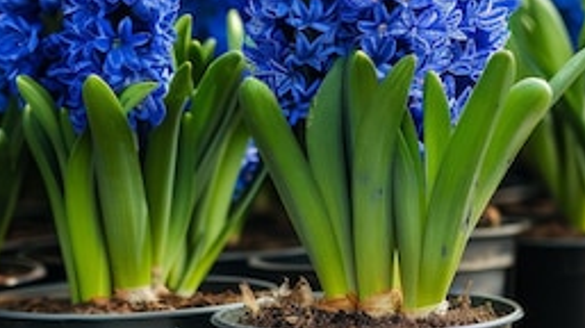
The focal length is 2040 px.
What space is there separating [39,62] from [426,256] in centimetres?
37

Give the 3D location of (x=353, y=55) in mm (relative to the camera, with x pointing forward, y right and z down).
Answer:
(1506, 45, -80)

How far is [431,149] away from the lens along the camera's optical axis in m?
1.56

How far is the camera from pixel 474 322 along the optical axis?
1560 millimetres

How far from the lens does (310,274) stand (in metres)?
1.88

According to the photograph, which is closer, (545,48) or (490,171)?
(490,171)

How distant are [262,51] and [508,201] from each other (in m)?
0.80

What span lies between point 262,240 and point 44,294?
0.38 m

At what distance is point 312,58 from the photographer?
61.1 inches

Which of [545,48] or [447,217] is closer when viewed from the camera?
[447,217]

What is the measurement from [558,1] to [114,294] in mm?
758

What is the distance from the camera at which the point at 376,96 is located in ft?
4.95

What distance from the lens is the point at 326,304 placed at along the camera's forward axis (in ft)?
5.21

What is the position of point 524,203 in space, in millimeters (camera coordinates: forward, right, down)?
(2331, 266, 46)

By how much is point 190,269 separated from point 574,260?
0.49 metres

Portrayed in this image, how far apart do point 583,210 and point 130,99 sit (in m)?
0.70

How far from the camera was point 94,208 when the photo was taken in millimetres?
1687

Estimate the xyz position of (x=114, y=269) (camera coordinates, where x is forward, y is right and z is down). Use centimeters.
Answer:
(170, -15, 9)

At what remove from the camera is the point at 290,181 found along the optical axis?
1.58 m

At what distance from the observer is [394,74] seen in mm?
1491
